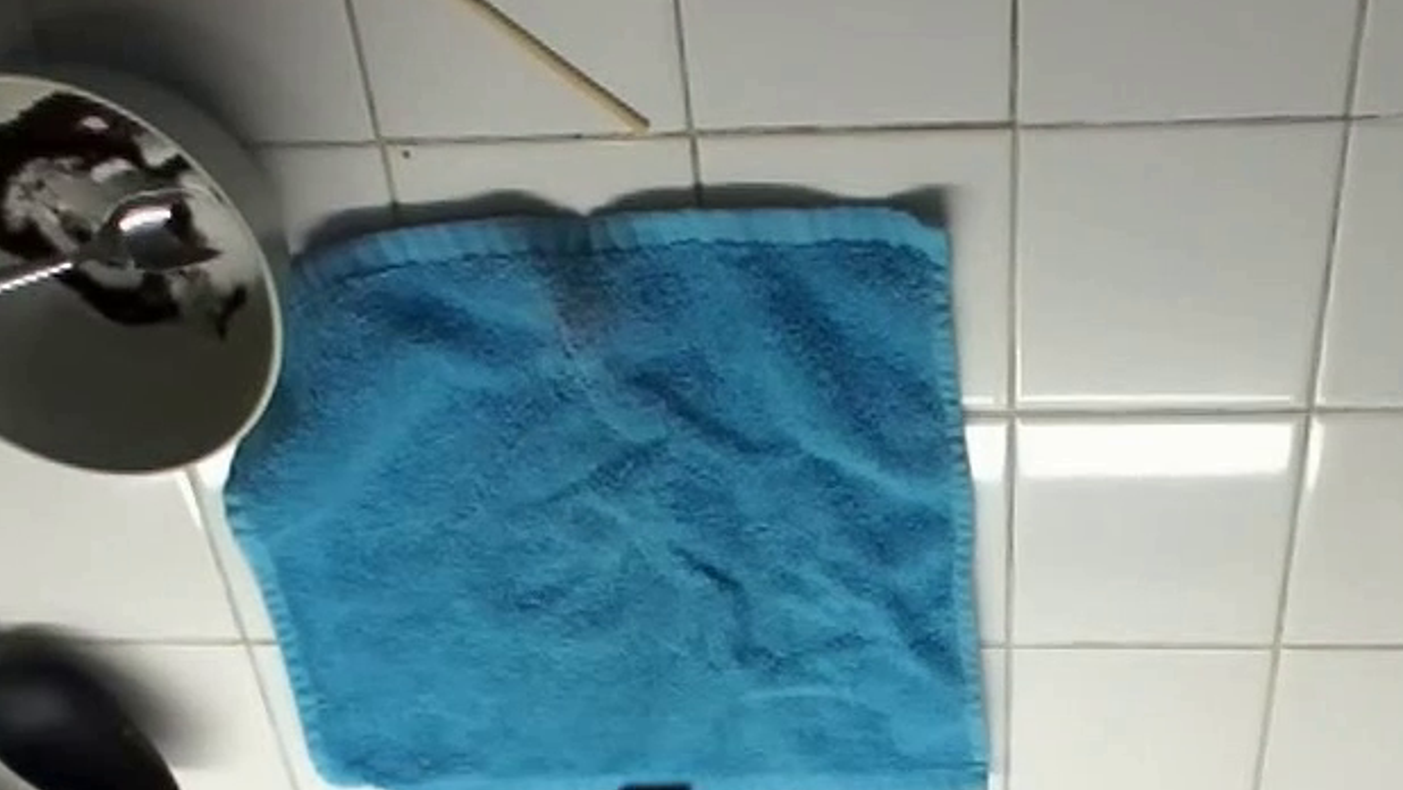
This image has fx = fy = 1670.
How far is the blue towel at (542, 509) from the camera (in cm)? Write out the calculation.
Physical span ≈ 30.1 cm
Edges: (230, 518), (970, 499)
Span in the image = sqrt((970 - 230)^2 + (518 - 499)^2) = 740 px
Distance from the camera = focal length * physical span / span in the image = 1670 * 30.1 / 740 = 67.9 cm
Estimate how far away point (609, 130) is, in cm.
58.3
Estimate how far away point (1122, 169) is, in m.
0.58
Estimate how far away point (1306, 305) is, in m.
0.60
